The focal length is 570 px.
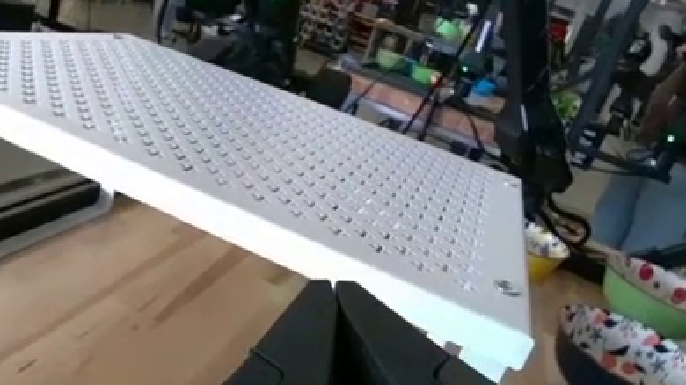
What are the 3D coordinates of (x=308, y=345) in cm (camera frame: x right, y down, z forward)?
(-0.5, 2.1, 7.6)

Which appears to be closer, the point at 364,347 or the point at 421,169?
the point at 364,347

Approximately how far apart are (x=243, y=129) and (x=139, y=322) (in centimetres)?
16.5

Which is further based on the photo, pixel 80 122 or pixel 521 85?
pixel 521 85

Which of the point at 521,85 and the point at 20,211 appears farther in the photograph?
the point at 521,85

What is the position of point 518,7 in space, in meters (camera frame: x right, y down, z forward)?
(0.187, -0.199, 0.642)

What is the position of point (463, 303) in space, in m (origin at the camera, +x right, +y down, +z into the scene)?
(0.040, 0.037, 0.194)

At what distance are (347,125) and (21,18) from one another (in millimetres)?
3512

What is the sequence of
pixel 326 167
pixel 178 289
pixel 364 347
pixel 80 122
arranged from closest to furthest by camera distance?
pixel 364 347 → pixel 80 122 → pixel 326 167 → pixel 178 289

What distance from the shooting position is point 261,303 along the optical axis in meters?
0.44

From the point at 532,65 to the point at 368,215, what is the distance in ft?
1.61

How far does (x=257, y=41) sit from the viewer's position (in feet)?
1.91

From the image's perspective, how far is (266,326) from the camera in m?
0.41

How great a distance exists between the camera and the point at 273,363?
2.74 inches

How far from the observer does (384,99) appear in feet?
8.22

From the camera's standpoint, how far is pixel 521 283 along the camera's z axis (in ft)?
0.76

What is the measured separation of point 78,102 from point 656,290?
698 mm

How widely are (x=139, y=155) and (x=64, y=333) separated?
181mm

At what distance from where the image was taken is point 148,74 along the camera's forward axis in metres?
0.34

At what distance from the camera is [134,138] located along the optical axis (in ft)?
0.78

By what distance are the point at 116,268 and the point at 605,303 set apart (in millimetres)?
589

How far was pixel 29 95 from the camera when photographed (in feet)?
0.80

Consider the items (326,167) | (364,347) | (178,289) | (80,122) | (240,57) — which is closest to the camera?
(364,347)
